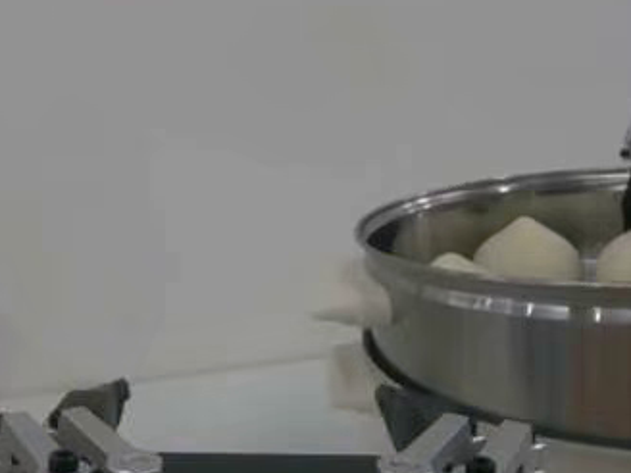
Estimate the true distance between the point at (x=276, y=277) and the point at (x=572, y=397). 46.7 centimeters.
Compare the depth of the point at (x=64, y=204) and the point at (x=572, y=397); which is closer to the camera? The point at (x=572, y=397).
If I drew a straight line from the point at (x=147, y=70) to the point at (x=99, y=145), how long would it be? 9.7 centimeters.
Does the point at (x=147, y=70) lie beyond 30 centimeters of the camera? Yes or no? Yes.
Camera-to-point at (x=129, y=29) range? 64.8 centimeters.
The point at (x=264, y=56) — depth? 67.5 centimeters.
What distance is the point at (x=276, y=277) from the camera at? 73.2 centimeters.
